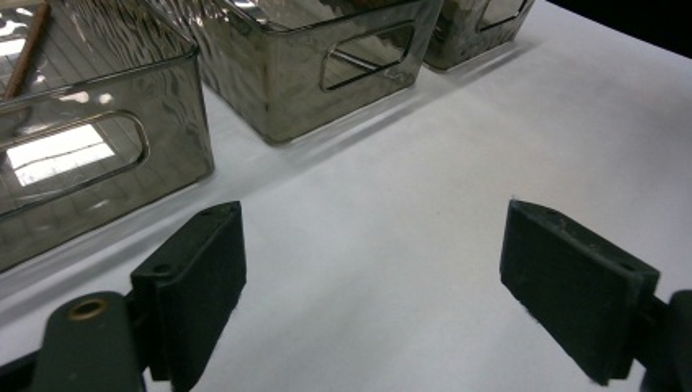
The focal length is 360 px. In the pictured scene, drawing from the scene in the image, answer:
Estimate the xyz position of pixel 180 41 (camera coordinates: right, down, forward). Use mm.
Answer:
(-76, -71, 161)

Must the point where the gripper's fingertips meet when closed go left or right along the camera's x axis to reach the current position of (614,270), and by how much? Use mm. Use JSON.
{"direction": "right", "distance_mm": 40}

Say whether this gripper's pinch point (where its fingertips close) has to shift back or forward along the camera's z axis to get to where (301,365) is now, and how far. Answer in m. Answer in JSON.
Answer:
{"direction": "forward", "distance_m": 0.034}

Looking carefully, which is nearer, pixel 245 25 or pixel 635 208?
pixel 245 25

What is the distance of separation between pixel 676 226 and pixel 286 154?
10.47 inches

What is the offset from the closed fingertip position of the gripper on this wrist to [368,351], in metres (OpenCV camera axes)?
(0.000, 0.061, 0.041)

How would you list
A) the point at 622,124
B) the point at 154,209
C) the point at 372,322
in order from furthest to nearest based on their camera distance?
1. the point at 622,124
2. the point at 154,209
3. the point at 372,322

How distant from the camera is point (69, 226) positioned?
160mm

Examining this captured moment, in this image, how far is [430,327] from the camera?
0.167m

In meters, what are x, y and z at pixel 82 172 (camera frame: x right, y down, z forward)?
(-0.141, -0.013, 0.188)

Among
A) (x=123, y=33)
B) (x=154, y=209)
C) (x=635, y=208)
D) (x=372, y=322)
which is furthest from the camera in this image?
(x=635, y=208)

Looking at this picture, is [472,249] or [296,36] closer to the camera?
[296,36]

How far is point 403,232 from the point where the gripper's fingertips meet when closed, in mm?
91

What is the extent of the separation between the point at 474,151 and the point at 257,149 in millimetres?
154

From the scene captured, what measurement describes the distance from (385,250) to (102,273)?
13.7 centimetres

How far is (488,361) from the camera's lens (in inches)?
6.30

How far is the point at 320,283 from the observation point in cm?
17.3

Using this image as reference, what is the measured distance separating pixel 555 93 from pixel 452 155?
0.532 feet

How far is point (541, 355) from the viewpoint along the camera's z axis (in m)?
0.166

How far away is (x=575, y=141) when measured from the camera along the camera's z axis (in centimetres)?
28.6

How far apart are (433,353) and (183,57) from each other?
0.550ft

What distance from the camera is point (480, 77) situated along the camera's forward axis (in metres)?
0.331

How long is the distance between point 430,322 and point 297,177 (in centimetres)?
11.1

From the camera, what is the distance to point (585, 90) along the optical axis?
1.134 feet

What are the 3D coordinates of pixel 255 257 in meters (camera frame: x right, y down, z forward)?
(-0.045, 0.030, 0.178)

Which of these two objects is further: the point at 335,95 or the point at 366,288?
the point at 335,95

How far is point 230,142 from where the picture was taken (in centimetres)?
22.7
